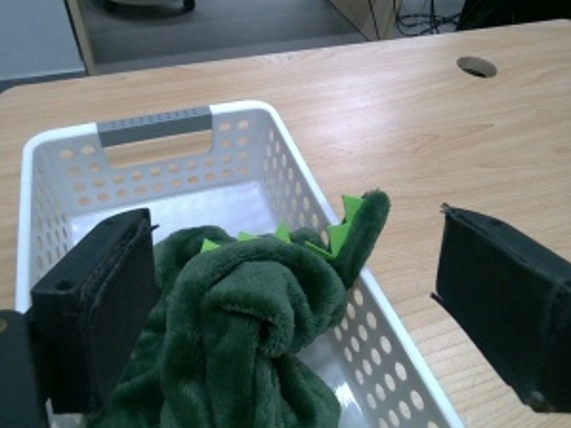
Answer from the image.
Q: Depth of the spot at 491,335 from the viewer? Use inches. Round it. Use a full sentence.
A: Seen from the camera, the spot at 491,335 lies at a depth of 3 inches.
Q: Distance of the spot at 331,396 from the lens? Use inches. Round it. Use a full sentence.
A: The camera is separated from the spot at 331,396 by 8 inches.
Q: Which has the larger distance to the camera, the spot at 337,358 or the spot at 419,415? Use a full sentence.
A: Of the spot at 337,358 and the spot at 419,415, the one with the larger depth is the spot at 337,358.
Q: Say the depth of the spot at 60,60. Use inches. Round it. Use a full sentence.
A: From where the picture was taken, the spot at 60,60 is about 50 inches away.
Q: What's the depth to the spot at 86,10? Use inches. Round it. Use a full sentence.
A: The distance from the camera to the spot at 86,10 is 64 inches.
